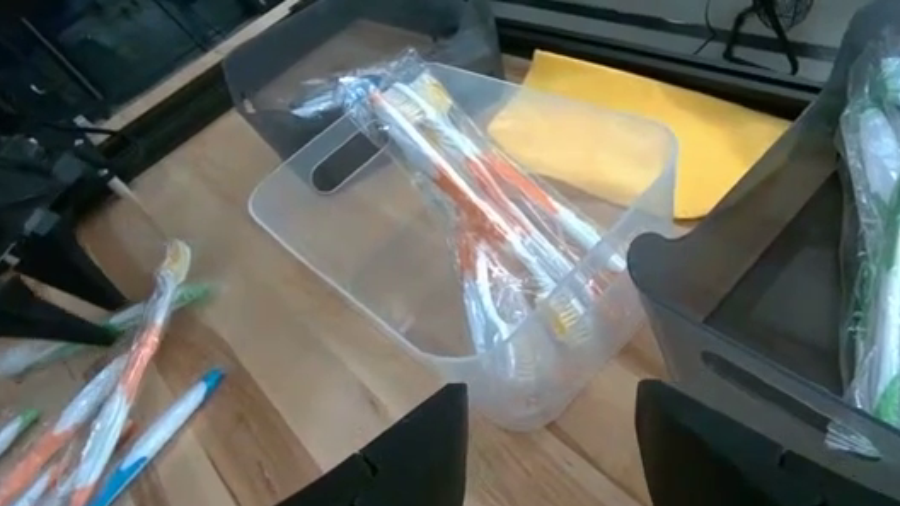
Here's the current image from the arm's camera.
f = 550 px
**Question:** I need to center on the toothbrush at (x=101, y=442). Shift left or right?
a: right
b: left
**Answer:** b

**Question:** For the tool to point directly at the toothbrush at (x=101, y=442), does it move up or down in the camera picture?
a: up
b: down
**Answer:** b

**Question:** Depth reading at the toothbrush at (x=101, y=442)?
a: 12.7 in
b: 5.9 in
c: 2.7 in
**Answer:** a

